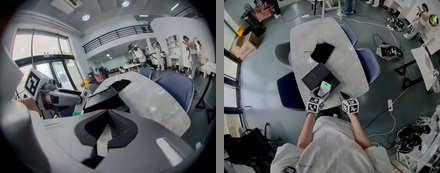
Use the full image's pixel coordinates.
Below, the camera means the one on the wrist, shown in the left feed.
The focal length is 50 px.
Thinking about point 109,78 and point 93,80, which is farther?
point 93,80

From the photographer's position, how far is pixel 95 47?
346.1 cm

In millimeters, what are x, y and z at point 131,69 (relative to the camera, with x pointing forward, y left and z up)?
(1876, -924, 585)

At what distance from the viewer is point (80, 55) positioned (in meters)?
3.18

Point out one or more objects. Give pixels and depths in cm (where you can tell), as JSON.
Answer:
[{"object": "small package", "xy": [85, 94]}, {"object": "container", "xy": [103, 98], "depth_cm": 32.5}]

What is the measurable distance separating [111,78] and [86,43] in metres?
4.49

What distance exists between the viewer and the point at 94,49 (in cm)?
346.5

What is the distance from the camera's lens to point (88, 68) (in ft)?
12.57

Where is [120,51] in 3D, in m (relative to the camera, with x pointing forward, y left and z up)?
(4.491, -1.217, 3.322)

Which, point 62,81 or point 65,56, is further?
point 65,56

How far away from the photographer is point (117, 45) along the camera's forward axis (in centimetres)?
311.5

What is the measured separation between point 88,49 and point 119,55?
3.19 meters

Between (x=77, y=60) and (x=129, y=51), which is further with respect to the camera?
(x=129, y=51)

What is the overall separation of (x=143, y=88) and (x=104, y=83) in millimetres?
631

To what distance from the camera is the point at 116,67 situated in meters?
5.39

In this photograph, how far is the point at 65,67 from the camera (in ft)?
7.40

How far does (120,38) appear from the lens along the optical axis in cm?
282.3

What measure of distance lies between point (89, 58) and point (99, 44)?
153.3cm
